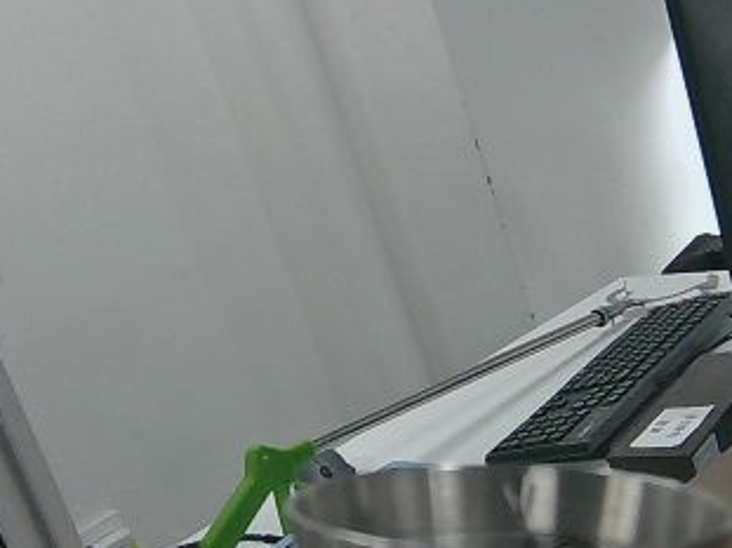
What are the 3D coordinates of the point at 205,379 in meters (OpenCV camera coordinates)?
(-0.401, 0.266, 2.754)

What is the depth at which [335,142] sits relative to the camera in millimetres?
2657

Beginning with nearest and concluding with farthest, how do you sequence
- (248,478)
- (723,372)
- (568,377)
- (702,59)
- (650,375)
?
(702,59) < (723,372) < (248,478) < (650,375) < (568,377)

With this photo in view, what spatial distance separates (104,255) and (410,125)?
0.79 meters

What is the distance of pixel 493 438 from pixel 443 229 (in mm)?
1331

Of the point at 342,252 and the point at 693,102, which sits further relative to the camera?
the point at 342,252

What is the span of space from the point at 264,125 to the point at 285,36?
0.971 feet

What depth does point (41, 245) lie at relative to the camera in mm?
2524

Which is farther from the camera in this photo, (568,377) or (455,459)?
(568,377)

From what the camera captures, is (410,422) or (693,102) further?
(410,422)

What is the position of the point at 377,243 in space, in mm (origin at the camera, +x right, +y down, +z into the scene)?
(29, -75, 2709)

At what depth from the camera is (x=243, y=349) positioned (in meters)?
2.82

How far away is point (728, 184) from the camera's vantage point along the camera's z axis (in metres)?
0.86

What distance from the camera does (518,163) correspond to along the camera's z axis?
2.46m

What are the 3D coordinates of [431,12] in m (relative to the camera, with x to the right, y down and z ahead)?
(0.140, -0.554, 2.342)

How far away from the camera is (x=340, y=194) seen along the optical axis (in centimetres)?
266.1

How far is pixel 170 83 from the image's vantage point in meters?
2.75

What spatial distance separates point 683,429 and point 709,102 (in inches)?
11.44

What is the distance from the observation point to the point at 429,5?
234.1 centimetres

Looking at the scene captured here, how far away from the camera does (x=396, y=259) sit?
2686mm

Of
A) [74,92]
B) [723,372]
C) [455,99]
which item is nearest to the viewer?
[723,372]

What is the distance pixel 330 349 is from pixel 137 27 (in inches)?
37.52

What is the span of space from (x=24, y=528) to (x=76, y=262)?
217.3cm
